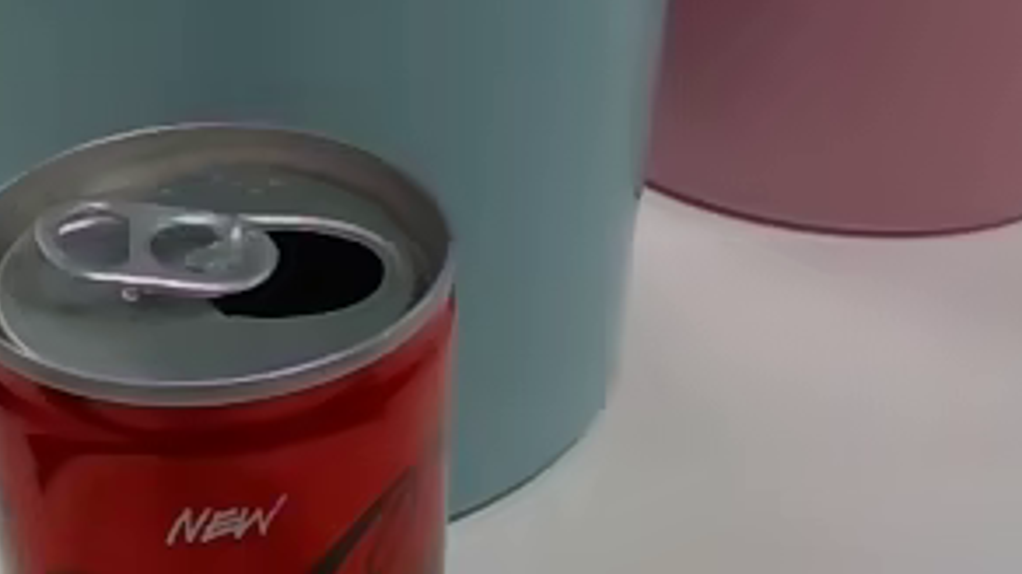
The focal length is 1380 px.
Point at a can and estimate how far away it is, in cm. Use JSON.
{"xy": [211, 439], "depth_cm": 12.6}
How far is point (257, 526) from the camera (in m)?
0.131
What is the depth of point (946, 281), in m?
0.324
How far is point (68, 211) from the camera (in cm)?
14.8
